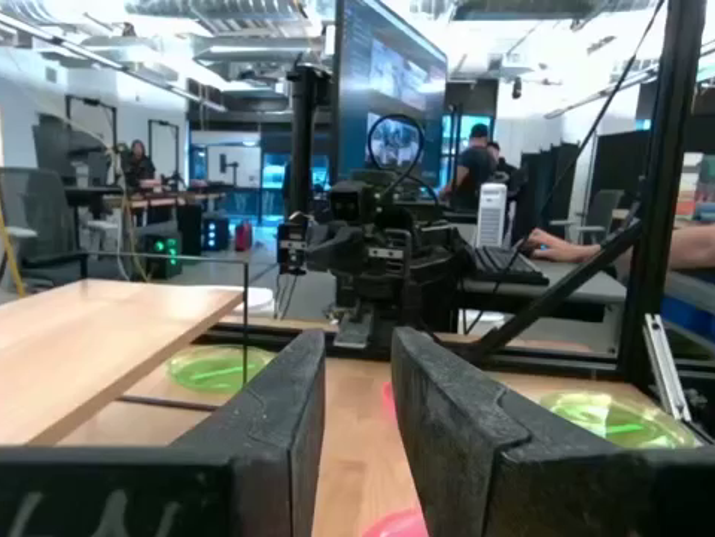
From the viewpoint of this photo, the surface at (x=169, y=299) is 0.477 m away.
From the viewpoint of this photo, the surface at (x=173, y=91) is 4.783 m away.
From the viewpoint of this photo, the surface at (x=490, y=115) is 4.802 m away.
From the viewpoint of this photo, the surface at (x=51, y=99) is 4.638 m away.
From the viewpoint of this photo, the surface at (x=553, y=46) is 4.660 m away.
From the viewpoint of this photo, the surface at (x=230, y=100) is 4.981 m away.
